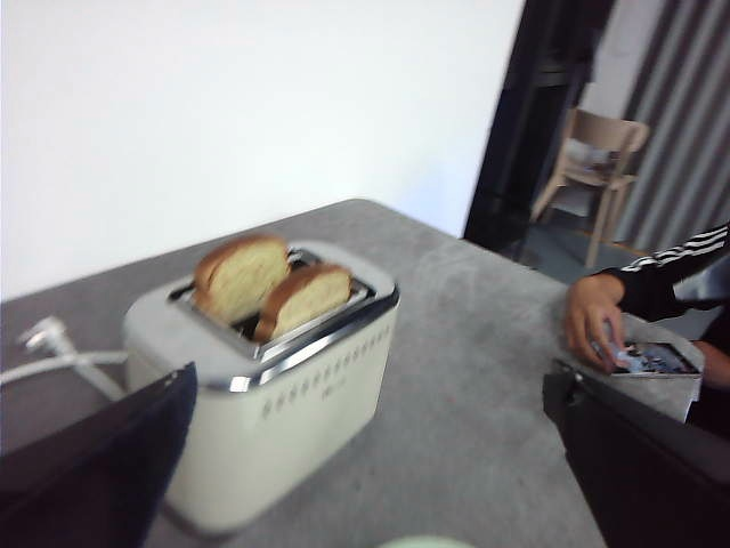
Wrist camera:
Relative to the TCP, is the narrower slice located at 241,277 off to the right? No
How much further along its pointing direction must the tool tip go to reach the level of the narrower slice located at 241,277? 33.1 centimeters from the fingertips.
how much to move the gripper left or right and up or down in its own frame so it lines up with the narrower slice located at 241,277 The gripper should go 12.2 centimeters left and 9.8 centimeters down.
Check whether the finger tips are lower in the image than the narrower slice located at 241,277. Yes.
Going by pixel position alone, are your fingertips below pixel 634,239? Yes.
